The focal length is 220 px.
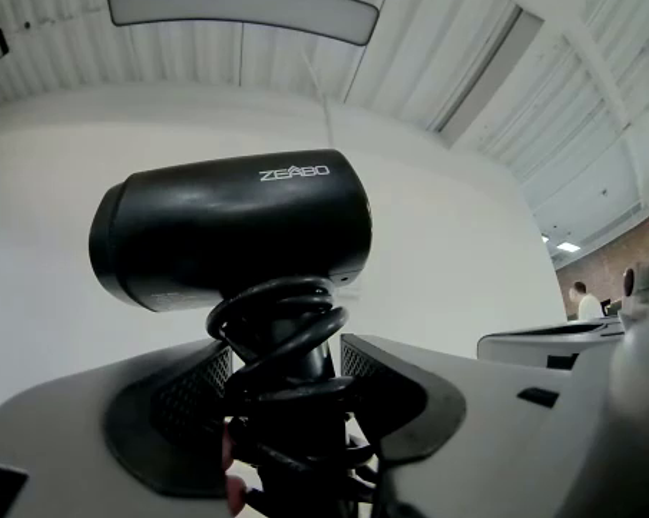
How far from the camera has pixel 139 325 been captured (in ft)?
1.586

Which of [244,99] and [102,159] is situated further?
[244,99]

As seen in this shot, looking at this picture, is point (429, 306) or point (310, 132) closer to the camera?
point (429, 306)

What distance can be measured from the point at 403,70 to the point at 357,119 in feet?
1.402

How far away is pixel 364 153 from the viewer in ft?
3.447

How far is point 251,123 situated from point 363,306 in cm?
98.3

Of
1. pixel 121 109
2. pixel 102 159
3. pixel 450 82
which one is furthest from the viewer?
pixel 450 82

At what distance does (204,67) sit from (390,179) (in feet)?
4.257

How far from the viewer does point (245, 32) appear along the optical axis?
73.1 cm

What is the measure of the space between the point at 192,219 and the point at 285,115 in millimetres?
1210

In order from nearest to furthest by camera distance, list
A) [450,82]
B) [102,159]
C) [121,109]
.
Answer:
1. [102,159]
2. [121,109]
3. [450,82]

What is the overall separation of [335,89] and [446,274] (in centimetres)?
124.0

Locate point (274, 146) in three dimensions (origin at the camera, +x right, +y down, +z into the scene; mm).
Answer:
(-221, -516, 886)

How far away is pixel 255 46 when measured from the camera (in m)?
0.817

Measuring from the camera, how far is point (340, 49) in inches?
35.04

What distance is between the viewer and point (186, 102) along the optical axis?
2.781 ft

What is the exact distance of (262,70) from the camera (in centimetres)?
96.5

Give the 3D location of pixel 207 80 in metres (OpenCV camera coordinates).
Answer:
(-0.712, -1.124, 0.956)

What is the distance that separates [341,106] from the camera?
1.197 meters

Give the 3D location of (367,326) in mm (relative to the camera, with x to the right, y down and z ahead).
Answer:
(143, 225, 715)

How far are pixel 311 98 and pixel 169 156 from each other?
955mm

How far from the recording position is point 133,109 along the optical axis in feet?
2.380

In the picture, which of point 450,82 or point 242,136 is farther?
point 450,82
